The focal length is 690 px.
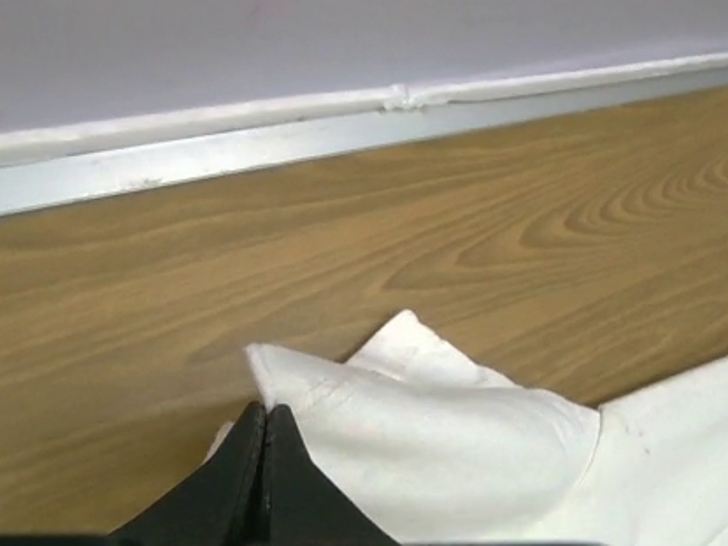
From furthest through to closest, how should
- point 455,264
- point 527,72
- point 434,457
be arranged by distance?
point 527,72, point 455,264, point 434,457

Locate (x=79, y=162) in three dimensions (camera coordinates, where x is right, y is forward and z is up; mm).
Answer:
(-112, 265, 44)

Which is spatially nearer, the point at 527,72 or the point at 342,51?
the point at 342,51

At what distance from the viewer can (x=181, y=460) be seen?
0.794ft

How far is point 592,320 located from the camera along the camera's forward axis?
370 mm

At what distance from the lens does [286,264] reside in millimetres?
293

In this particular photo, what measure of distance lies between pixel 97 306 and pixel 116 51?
9.1 centimetres

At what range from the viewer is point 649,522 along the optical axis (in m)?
0.334

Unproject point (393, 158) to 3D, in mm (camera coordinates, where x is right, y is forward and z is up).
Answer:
(14, 343, 55)

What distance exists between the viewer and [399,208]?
0.334 metres

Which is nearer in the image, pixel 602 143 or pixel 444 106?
pixel 444 106

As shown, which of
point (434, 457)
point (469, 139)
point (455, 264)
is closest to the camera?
point (434, 457)

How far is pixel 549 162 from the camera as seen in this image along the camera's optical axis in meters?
0.397

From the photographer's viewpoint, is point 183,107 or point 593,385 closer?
point 183,107

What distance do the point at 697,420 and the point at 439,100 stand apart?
0.214 metres

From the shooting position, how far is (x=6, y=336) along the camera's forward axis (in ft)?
0.747

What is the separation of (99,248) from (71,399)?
5.9 cm

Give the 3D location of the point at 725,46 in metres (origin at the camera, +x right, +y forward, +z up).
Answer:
(0.256, 0.529, 0.160)

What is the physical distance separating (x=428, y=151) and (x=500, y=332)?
97mm

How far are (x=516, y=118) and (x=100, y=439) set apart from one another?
0.924ft

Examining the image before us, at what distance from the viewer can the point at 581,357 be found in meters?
0.358

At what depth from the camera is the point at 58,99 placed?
25.1 centimetres
